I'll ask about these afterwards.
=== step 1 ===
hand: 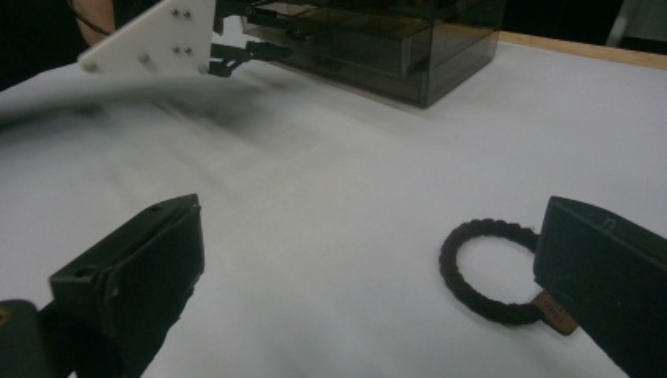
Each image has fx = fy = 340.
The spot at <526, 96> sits 30 centimeters from the camera.
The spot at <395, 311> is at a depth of 16 centimeters.
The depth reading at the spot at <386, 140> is 27 centimeters.
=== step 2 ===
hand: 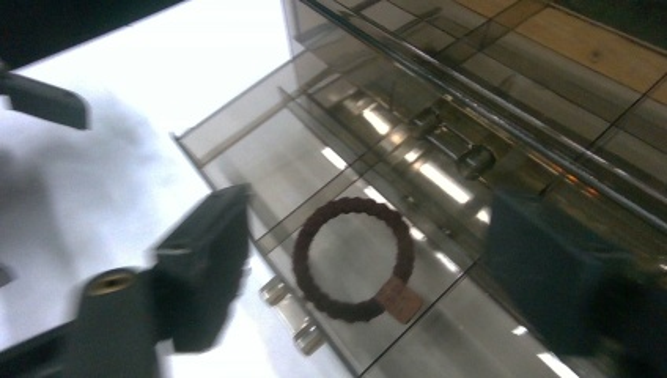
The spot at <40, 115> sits 20 centimeters from the camera.
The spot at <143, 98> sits 28 centimeters from the camera.
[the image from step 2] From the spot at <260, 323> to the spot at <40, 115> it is 18 centimeters.
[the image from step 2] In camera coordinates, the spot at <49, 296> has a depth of 20 centimeters.
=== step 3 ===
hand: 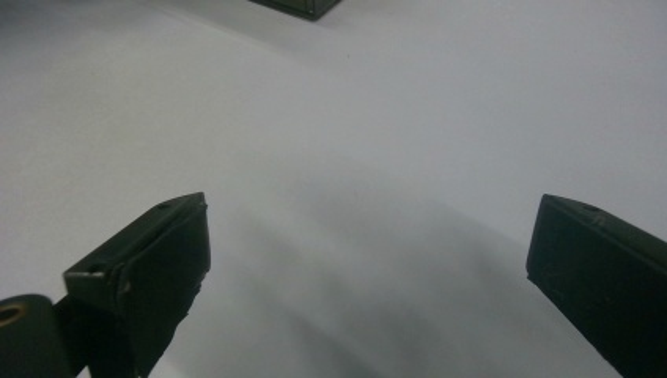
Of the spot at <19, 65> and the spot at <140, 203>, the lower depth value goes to the spot at <140, 203>.
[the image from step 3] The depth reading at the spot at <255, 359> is 12 centimeters.
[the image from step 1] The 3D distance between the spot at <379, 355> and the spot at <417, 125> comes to 19 centimeters.
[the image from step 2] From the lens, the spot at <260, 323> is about 18 centimeters away.
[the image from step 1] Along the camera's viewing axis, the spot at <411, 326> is 15 centimeters out.
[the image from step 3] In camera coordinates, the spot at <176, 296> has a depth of 7 centimeters.
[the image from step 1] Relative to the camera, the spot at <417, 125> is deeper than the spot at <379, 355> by 13 centimeters.
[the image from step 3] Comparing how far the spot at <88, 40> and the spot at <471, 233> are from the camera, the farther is the spot at <88, 40>.
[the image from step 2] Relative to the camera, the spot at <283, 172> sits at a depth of 23 centimeters.
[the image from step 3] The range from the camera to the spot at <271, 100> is 20 centimeters.
